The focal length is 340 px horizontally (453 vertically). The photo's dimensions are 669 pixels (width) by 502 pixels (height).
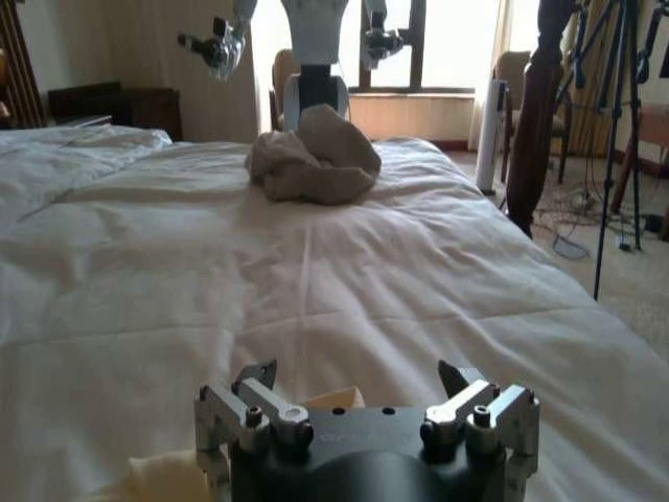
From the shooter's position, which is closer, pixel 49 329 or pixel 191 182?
pixel 49 329

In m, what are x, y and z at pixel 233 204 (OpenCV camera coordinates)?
(-0.242, -0.092, 0.784)

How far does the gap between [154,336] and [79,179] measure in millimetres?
656

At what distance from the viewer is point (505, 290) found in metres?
0.465

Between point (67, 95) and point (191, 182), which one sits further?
point (67, 95)

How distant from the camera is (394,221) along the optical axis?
0.650m

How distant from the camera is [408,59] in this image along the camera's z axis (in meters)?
4.008

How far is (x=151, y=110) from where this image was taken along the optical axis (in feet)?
8.004

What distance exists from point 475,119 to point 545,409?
13.185ft

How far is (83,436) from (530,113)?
3.429 feet

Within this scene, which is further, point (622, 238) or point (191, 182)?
point (622, 238)

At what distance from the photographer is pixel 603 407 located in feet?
1.038

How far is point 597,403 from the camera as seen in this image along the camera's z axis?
31.9 cm

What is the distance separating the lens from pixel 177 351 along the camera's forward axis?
0.387 metres

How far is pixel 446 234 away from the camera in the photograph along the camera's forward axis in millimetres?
605

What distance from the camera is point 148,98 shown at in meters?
2.407

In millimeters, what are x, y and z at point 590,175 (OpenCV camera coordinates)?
(2346, -576, 3135)

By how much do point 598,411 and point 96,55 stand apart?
3.356 meters

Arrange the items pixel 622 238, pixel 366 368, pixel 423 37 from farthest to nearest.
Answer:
pixel 423 37, pixel 622 238, pixel 366 368

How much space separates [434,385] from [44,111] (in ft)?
8.895

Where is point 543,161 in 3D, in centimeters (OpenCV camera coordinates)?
(55.5, -19.5, 91.3)

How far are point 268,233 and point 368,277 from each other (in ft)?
0.748

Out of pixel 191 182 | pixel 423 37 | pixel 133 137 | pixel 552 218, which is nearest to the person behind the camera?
pixel 191 182
